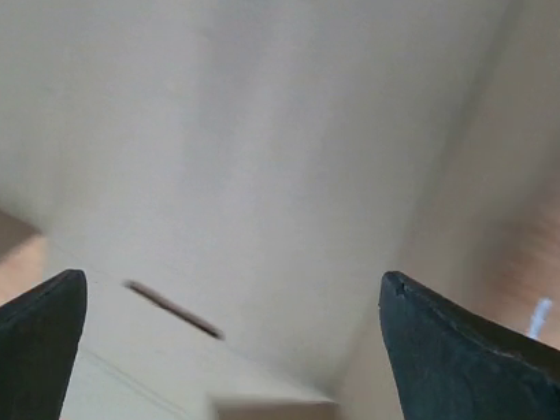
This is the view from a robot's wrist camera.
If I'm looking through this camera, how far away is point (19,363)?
Around 10.2 centimetres
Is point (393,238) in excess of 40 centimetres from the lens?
Nope
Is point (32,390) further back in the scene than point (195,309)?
Nope
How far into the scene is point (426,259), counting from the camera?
Around 21.9 centimetres
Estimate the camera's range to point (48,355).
Around 11.9 centimetres
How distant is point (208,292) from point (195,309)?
Around 1.5 centimetres
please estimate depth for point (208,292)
Around 26.4 centimetres
